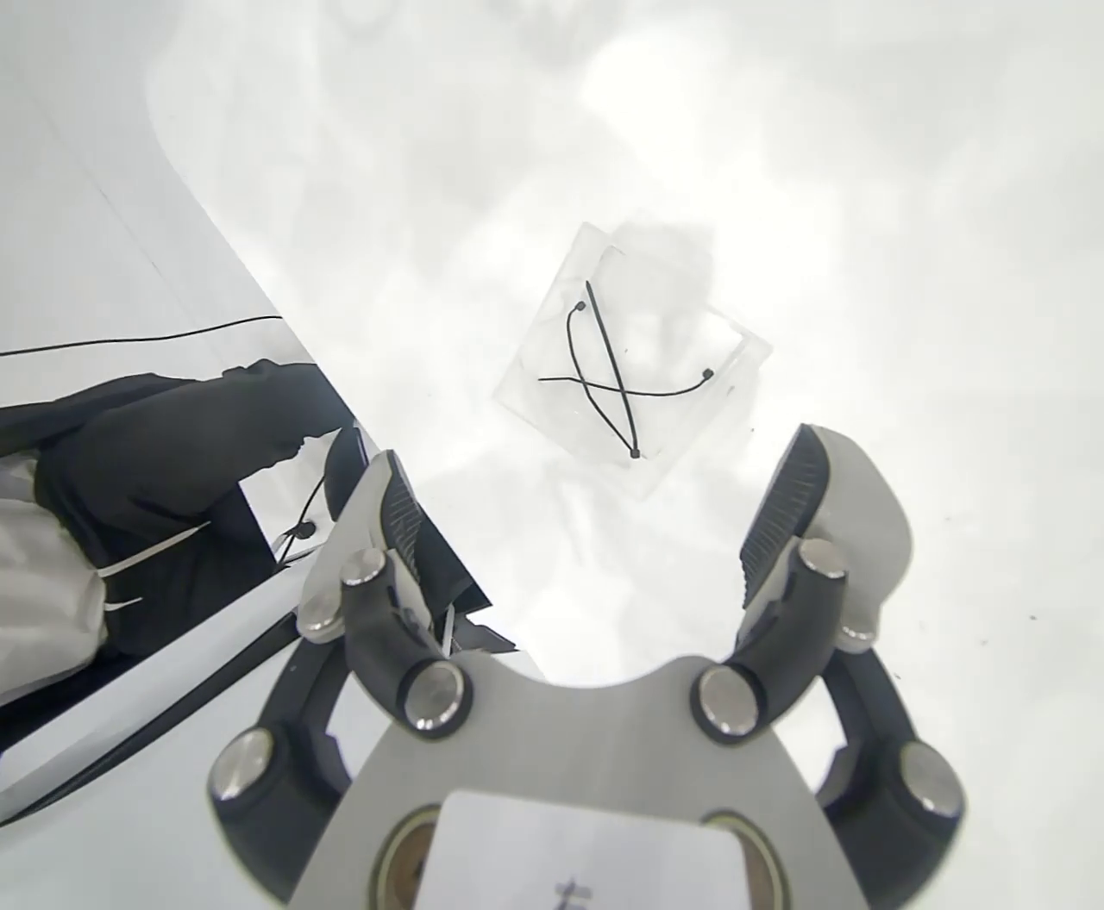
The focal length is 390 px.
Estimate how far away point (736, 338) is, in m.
0.190
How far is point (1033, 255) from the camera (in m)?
0.150
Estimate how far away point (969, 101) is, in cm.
14.3
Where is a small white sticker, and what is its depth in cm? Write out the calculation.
Location: (500, 851)
Opposite edges: (430, 850), (741, 850)
Size in the image = 741 − 430 = 311 px
Actual size ≈ 3.5 cm
Distance from the camera = focal length × actual size ÷ size in the image = 390 × 3.5 ÷ 311 = 4.4 cm
